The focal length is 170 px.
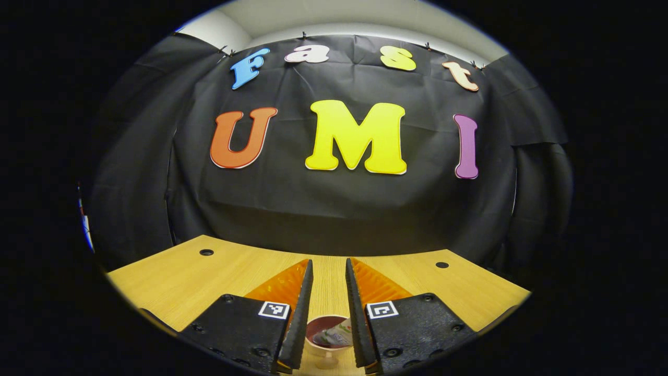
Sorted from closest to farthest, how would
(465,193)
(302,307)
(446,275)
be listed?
(302,307), (446,275), (465,193)

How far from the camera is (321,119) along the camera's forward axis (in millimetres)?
508

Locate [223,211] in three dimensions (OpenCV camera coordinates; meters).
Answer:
(-0.389, 0.082, 0.502)

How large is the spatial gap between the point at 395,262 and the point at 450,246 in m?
0.282

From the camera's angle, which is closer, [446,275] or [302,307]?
[302,307]

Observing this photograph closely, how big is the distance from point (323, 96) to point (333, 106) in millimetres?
66

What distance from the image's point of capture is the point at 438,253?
19.74 inches

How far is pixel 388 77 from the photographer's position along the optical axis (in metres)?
0.500

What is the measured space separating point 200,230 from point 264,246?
30.4cm

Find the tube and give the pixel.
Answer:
[337,333]

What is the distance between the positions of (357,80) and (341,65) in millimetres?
126

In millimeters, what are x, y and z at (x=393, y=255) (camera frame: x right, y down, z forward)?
(217, 255, 523)

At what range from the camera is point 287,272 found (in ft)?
0.387

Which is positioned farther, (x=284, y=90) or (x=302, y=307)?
(x=284, y=90)

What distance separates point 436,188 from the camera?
504mm

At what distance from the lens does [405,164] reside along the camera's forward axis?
50.8 centimetres

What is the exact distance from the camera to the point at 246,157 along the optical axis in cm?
51.7

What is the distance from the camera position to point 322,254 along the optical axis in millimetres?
513
